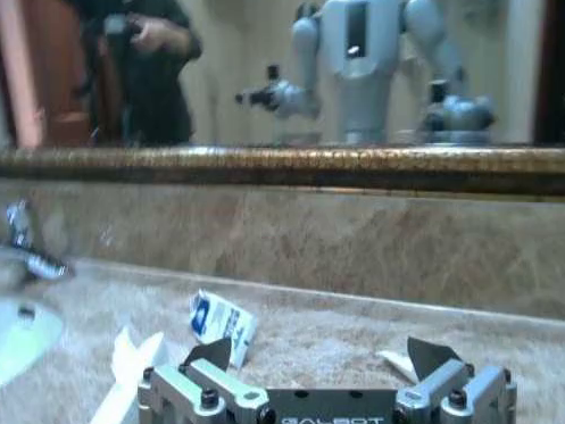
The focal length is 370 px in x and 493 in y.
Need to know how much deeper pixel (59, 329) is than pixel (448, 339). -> 10.5cm
